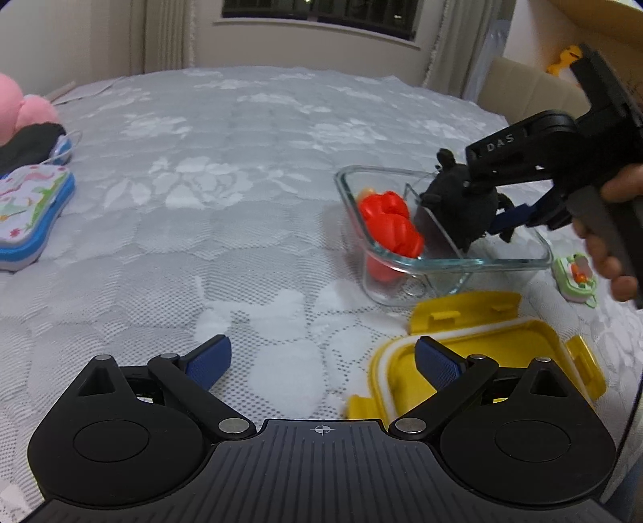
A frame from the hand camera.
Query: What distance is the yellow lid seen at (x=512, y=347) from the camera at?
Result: 20.1 centimetres.
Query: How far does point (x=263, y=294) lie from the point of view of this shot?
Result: 20.9 centimetres.
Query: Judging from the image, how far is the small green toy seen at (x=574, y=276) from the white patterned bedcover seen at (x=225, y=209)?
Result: 39.1 centimetres.
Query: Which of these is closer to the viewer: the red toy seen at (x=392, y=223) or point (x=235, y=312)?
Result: Point (x=235, y=312).
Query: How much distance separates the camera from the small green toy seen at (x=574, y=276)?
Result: 25.7 centimetres.
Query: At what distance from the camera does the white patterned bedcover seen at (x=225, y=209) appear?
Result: 27.4 centimetres.
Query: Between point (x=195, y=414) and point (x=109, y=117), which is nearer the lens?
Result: Point (x=195, y=414).
